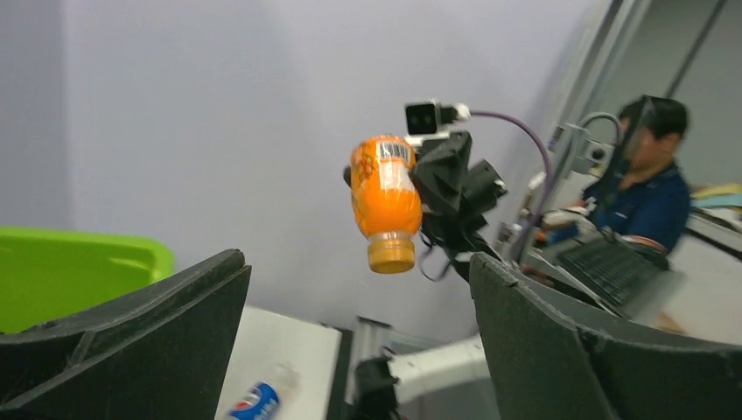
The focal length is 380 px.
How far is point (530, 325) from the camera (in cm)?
9.2
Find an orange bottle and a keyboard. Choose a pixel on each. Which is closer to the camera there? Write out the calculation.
Orange bottle: pixel (388, 206), depth ≈ 31.8 cm
Keyboard: pixel (604, 264), depth ≈ 69.4 cm
Comparison: 31.8 < 69.4
Closer: orange bottle
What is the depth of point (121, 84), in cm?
79.6
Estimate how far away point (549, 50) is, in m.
0.759
